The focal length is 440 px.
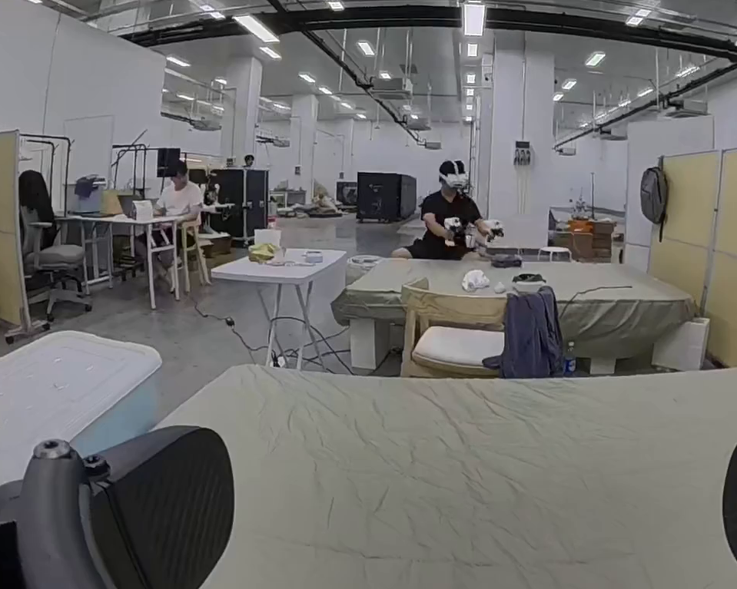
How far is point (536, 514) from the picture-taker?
28.06 inches

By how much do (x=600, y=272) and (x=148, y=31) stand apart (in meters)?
8.415

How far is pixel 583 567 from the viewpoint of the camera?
1.859 ft

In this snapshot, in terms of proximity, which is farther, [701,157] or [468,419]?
[701,157]

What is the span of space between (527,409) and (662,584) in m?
0.634

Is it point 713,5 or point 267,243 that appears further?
point 713,5

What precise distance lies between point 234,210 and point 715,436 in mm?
6924

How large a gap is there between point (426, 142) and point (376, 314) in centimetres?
690.3

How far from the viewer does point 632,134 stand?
3.434 metres

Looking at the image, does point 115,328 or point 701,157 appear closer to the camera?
point 701,157

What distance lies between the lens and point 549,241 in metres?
6.733

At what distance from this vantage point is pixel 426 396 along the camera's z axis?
1212 millimetres

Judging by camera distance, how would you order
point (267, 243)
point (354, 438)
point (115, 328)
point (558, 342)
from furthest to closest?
point (115, 328), point (267, 243), point (558, 342), point (354, 438)

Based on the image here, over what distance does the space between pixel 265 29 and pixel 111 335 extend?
16.677ft

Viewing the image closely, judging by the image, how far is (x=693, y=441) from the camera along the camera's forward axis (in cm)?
81.2

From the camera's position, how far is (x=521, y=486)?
0.796 m

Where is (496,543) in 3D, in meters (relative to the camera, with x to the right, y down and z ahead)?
(0.189, 0.434, 0.660)

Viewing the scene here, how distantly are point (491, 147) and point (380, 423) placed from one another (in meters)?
6.356

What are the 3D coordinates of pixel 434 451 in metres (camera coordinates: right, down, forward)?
(0.133, 0.357, 0.953)

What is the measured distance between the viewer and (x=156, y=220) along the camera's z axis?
347.1cm

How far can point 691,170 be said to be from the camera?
2426 millimetres

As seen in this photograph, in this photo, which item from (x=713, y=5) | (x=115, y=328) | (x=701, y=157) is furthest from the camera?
(x=713, y=5)

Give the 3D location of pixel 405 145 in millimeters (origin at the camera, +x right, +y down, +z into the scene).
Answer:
(701, -3086, 8735)
